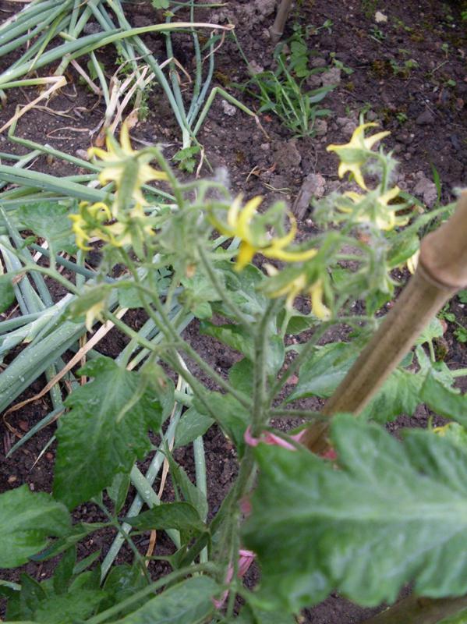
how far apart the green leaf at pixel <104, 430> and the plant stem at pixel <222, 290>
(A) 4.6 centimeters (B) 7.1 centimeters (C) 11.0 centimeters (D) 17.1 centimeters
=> C
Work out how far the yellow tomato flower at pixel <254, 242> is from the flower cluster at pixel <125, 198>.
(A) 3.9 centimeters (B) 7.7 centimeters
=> B
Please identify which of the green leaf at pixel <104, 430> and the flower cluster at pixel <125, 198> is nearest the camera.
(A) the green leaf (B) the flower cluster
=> B
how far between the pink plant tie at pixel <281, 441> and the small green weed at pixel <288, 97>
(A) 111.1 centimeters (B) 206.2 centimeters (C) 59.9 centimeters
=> C
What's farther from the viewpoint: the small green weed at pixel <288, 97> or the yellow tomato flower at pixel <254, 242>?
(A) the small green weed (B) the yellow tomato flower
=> A
